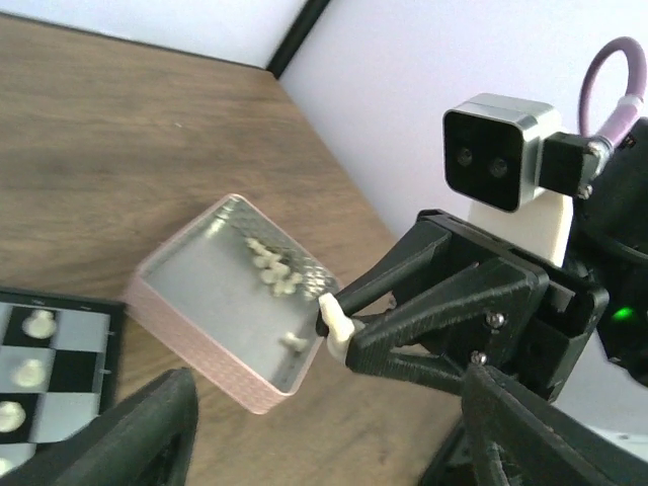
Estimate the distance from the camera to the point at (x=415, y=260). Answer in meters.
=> Looks like 0.182m.
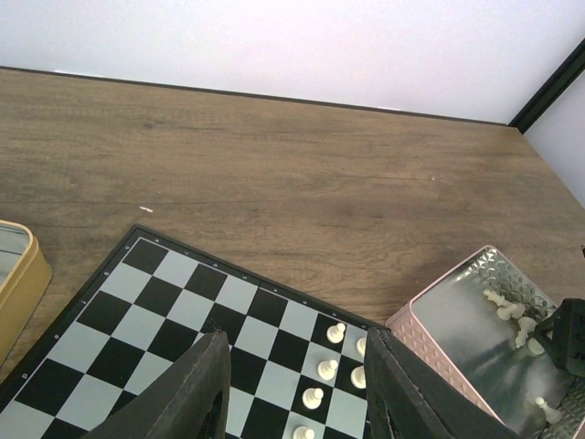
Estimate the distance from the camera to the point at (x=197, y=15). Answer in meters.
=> Looks like 0.497m.
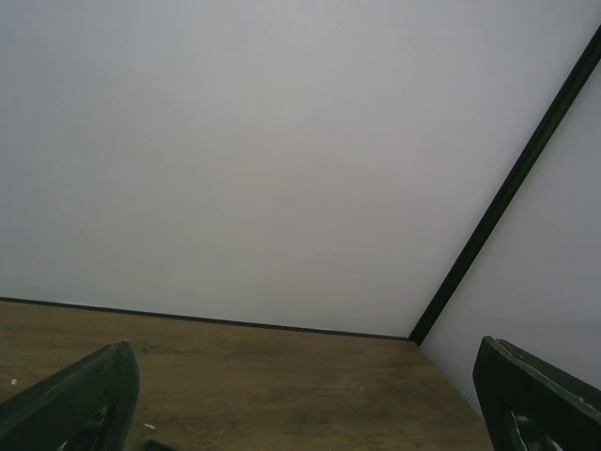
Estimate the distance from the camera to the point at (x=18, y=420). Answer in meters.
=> Looks like 0.058m.
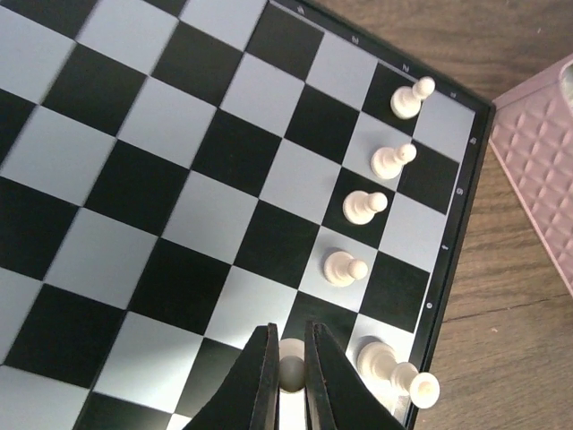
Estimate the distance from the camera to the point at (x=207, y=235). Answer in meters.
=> Looks like 0.150m.
